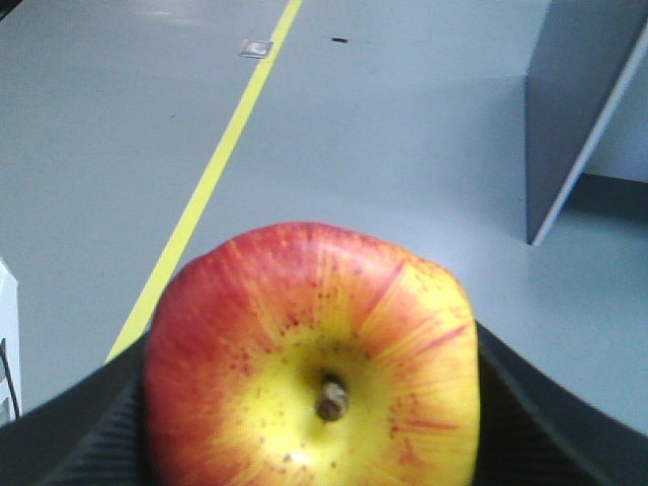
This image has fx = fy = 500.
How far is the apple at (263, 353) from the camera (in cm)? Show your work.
True size ≈ 6.5 cm
Edge pixels: (146, 353), (477, 353)
Size in pixels = 477 − 146 = 331 px
Distance = focal length × true size ÷ size in pixels = 500 × 6.5 ÷ 331 = 9.8 cm
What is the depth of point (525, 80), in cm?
187.7
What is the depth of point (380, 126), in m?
1.771
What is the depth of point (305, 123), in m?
1.791
